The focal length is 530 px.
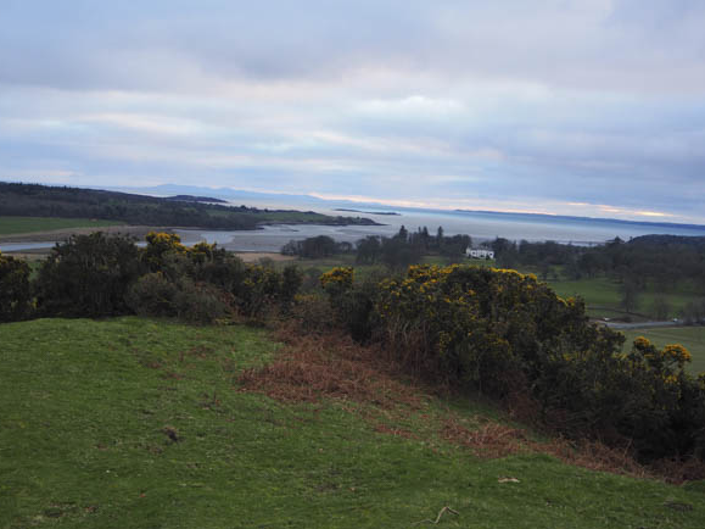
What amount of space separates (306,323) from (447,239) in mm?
54824

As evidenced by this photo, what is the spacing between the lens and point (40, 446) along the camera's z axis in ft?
19.7

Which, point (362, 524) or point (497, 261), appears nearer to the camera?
point (362, 524)

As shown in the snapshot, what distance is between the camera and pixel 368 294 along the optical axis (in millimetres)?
13923

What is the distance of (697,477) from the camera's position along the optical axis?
8.73m

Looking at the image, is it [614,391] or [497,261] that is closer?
[614,391]

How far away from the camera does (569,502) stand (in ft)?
19.6

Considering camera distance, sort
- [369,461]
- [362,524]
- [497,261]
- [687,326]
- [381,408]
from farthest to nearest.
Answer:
1. [497,261]
2. [687,326]
3. [381,408]
4. [369,461]
5. [362,524]

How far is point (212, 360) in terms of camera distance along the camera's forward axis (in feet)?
33.9

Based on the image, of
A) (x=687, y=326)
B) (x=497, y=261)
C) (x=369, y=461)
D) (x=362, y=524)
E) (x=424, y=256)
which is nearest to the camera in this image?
(x=362, y=524)

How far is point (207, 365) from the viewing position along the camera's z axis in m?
10.0

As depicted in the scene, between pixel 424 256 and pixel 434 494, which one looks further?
pixel 424 256

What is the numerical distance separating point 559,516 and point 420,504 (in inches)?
55.4

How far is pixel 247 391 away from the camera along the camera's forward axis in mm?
8865

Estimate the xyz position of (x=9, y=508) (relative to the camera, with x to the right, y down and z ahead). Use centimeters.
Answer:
(-316, 225, 480)

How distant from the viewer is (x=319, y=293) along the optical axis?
15.4m

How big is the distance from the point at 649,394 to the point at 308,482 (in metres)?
6.91

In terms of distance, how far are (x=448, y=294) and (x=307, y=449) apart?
23.3 ft

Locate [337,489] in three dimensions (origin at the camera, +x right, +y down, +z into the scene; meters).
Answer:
(-0.17, 2.50, 5.95)

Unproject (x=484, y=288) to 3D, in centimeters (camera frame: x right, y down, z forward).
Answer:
(344, 62, 1401)

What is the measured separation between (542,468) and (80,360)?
292 inches

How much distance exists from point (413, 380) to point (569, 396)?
3.03m

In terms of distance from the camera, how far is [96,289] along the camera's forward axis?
44.4 ft
